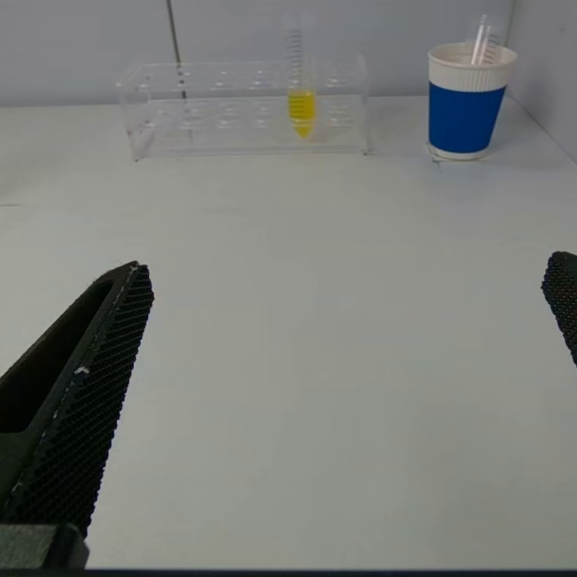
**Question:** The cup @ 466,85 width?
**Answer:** 6.3cm

